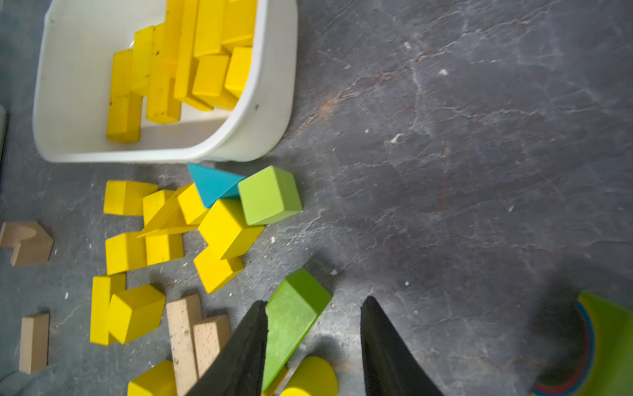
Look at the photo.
Hauling the blue block located at (216, 183) over to the short yellow cylinder located at (313, 381), which side of the blue block located at (216, 183) is the trailing side, left or right?
[a] left
[b] right
Answer: [a] left
Suppose a tracker confused the two and placed the short yellow cylinder located at (313, 381) at the blue block located at (216, 183)'s location. In the image, is its error toward the right or left?
[a] left
[b] right
Answer: [a] left
